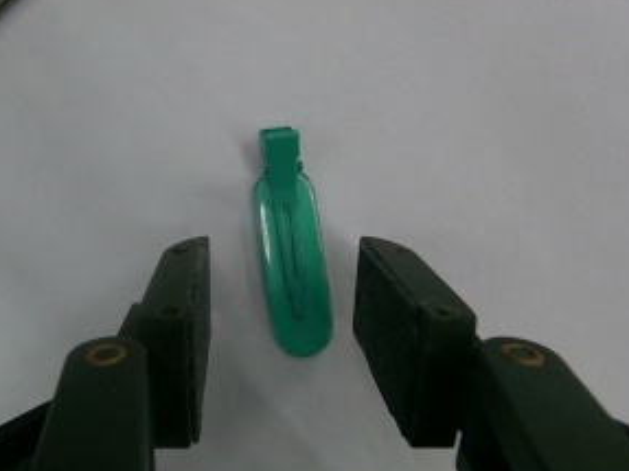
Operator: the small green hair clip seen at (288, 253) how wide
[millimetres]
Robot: 15 mm
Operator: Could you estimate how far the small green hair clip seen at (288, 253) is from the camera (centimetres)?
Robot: 11.1 cm
